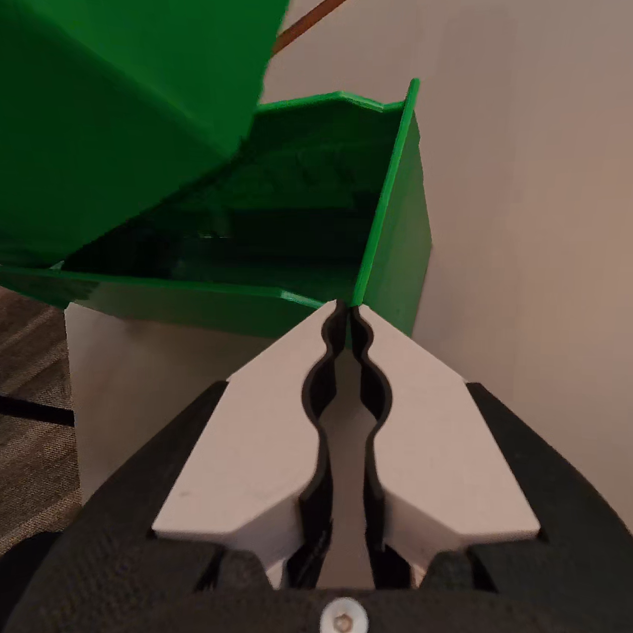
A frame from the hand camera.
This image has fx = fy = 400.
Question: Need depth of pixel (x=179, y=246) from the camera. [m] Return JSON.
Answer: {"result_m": 0.334}

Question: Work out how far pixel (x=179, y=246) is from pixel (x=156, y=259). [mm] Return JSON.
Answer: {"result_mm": 21}

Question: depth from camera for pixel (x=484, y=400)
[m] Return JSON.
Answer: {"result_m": 0.086}

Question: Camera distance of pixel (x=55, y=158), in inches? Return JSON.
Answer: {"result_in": 4.8}

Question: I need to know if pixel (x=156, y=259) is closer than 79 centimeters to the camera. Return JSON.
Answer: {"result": true}

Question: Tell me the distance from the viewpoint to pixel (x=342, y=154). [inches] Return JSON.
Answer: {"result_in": 8.1}

